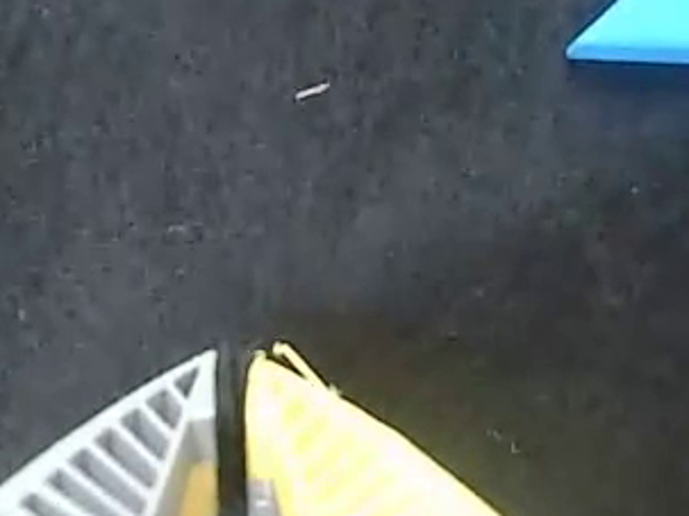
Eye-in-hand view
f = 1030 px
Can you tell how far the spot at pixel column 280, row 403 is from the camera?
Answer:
It's roughly 11.8 centimetres from the lens.
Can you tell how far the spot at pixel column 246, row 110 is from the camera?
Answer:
It's roughly 13.4 centimetres from the lens.
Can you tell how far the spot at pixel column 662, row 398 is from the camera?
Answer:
It's roughly 13.9 centimetres from the lens.
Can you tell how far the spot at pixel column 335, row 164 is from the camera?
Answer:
It's roughly 13.5 centimetres from the lens.
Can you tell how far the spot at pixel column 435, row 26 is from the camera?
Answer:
It's roughly 13.5 centimetres from the lens.
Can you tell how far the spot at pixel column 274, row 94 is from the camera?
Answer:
It's roughly 13.4 centimetres from the lens.
